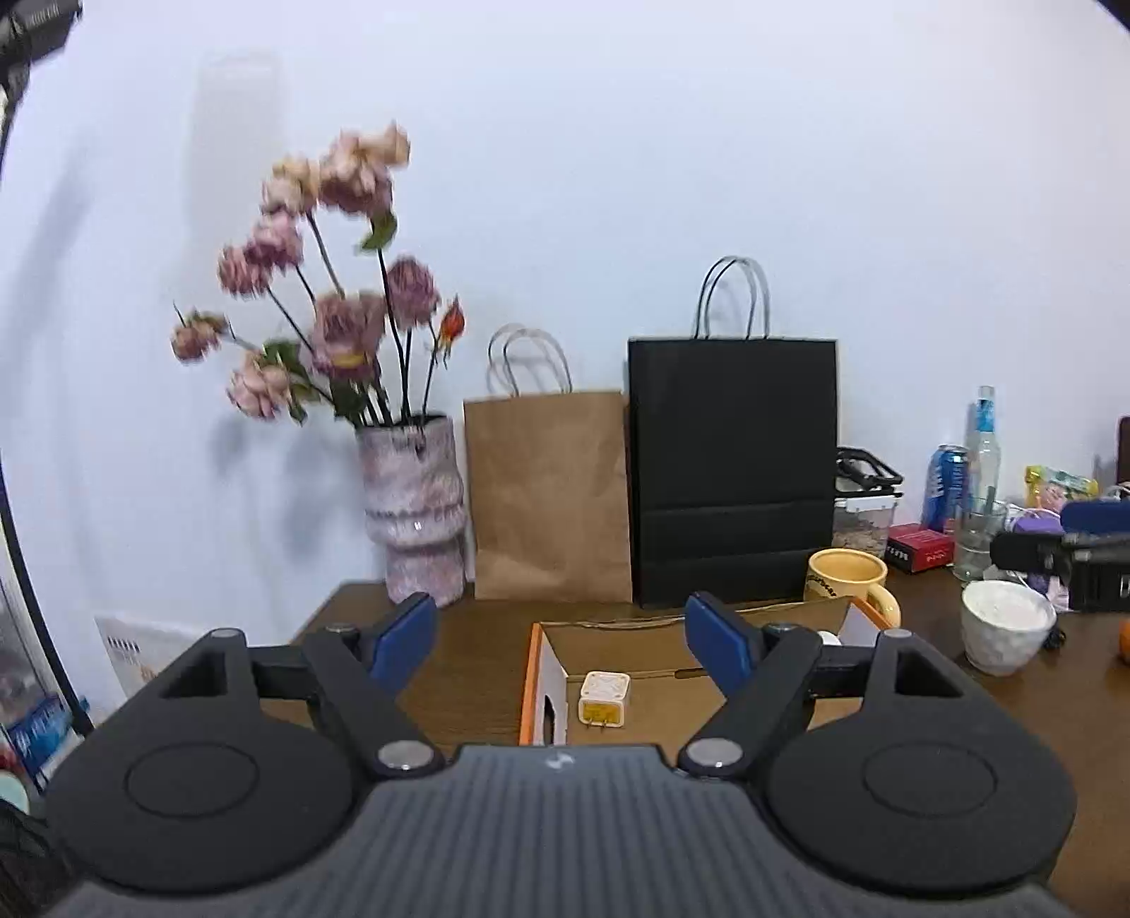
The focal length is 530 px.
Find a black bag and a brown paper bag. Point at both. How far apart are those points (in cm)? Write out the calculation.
Black bag: at (732, 473), depth ~ 60.7 cm
Brown paper bag: at (547, 463), depth ~ 66.3 cm
Offset across the image ~ 22.0 cm
Depth offset = 66.3 - 60.7 = 5.6 cm
Straight-line distance = sqrt(offset across the image**2 + depth offset**2) = sqrt(22.0**2 + 5.6**2) = 22.7 cm
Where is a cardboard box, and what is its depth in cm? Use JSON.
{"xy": [676, 696], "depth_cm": 45.9}
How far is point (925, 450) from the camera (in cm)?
70.3
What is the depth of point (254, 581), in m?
0.79
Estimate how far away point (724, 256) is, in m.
0.65
